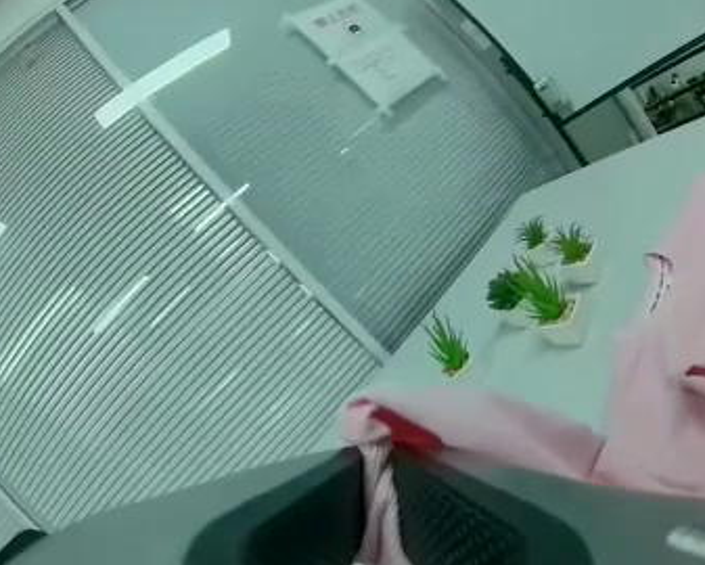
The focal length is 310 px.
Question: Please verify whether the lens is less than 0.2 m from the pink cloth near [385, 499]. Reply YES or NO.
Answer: YES

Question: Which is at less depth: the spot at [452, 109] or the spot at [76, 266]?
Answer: spot at [76, 266]

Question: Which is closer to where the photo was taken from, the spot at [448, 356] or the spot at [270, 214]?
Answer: spot at [448, 356]

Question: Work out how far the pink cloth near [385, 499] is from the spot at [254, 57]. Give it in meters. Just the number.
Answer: 1.123

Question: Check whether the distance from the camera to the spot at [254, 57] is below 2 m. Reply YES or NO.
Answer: YES

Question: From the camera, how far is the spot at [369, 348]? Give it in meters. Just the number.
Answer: 0.838

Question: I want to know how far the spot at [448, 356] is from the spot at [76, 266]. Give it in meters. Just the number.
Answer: 0.897

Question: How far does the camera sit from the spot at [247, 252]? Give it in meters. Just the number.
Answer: 0.793

